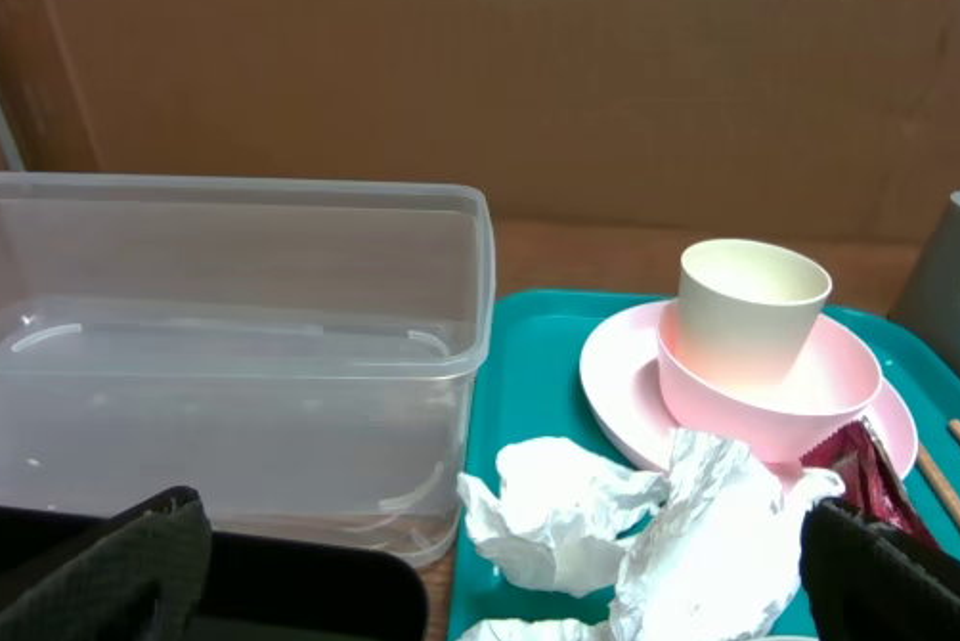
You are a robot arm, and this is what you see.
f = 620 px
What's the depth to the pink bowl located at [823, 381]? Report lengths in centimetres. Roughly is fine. 35 cm, roughly.
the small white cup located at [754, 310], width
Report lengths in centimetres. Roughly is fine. Just about 7 cm.
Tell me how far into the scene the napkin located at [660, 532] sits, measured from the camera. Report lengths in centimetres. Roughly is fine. About 20 cm.
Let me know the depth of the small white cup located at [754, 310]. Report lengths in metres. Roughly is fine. 0.30 m from the camera.
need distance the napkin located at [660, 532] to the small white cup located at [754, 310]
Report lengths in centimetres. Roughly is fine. Roughly 14 cm in a straight line.
